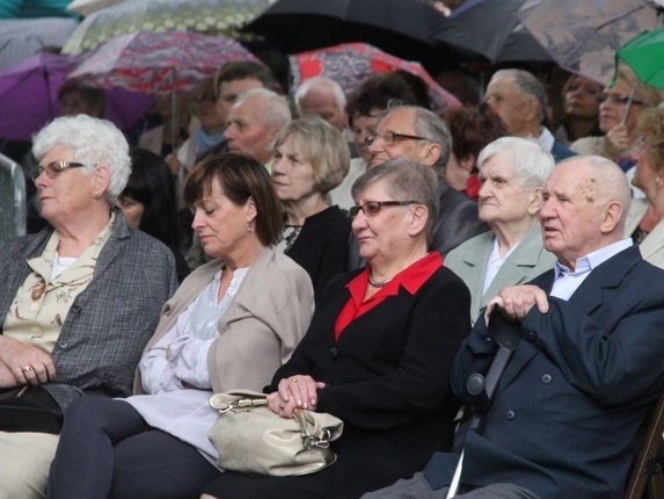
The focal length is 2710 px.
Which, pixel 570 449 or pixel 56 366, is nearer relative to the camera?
pixel 570 449

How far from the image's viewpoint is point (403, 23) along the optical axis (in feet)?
65.7

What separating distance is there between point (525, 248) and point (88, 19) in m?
8.17

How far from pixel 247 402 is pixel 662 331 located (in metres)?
1.95

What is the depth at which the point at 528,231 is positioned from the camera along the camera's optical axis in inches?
487

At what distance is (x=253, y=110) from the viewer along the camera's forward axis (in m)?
16.6

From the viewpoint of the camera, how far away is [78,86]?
19.4m

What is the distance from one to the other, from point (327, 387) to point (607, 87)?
20.5ft

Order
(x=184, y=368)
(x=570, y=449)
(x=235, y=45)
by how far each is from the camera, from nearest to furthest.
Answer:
(x=570, y=449), (x=184, y=368), (x=235, y=45)

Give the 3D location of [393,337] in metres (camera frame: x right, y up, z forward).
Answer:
(0.24, -0.35, 10.68)

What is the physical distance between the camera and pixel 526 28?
1744 centimetres

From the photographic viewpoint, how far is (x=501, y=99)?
1730 cm

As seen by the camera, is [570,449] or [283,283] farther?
[283,283]

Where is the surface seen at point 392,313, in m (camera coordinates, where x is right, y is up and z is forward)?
(0.24, -0.26, 10.75)

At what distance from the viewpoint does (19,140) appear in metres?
20.4

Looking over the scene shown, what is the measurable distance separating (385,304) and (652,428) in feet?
5.42

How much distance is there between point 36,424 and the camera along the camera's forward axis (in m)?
11.7

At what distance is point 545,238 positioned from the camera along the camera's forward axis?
33.8 feet

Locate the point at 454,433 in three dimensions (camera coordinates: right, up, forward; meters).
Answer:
(0.49, -0.74, 10.88)

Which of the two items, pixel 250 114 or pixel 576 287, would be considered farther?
pixel 250 114

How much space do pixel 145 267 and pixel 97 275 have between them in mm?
303

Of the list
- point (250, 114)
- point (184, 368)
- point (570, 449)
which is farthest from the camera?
point (250, 114)

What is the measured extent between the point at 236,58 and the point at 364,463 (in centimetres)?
934
